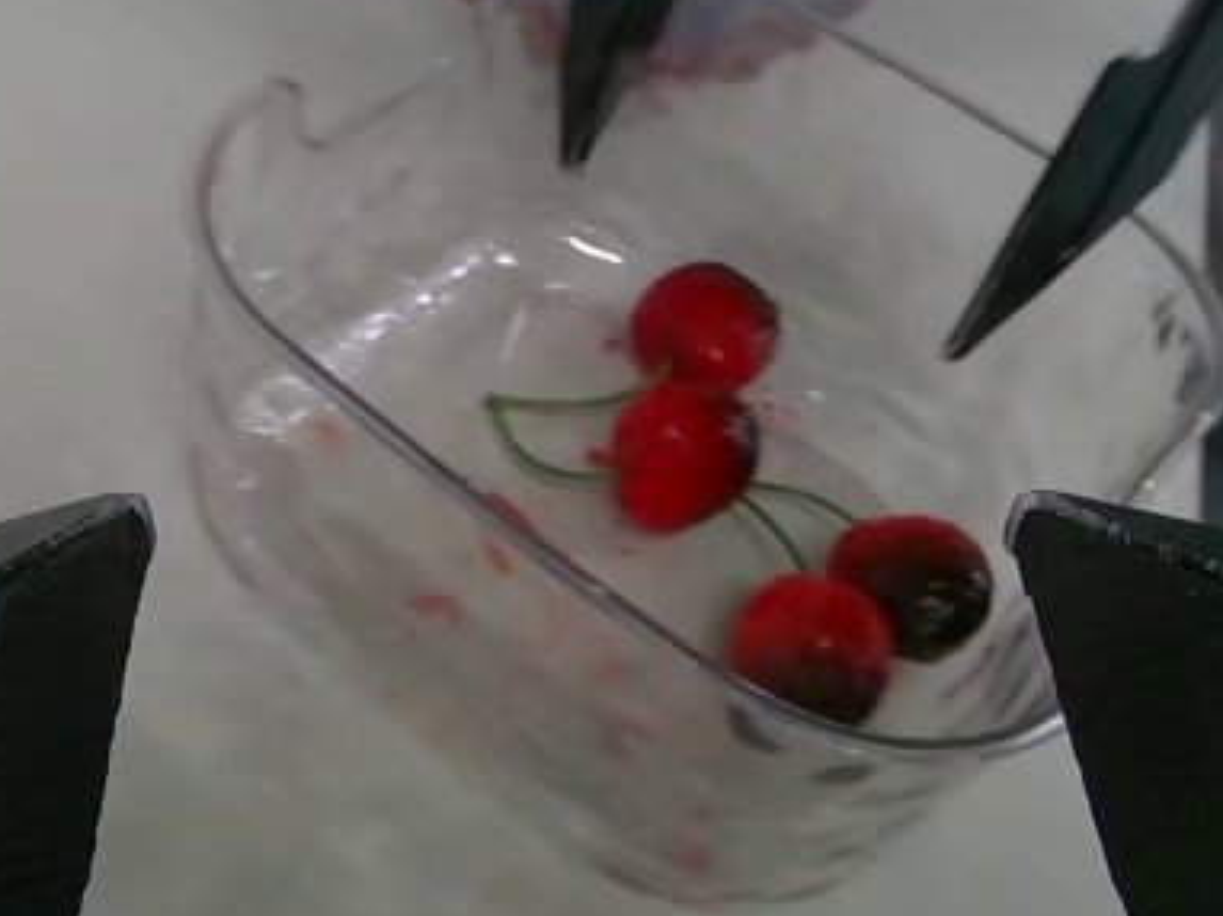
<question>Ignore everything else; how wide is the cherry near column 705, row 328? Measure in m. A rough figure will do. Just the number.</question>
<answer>0.03</answer>
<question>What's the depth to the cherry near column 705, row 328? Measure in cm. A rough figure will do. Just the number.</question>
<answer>26</answer>
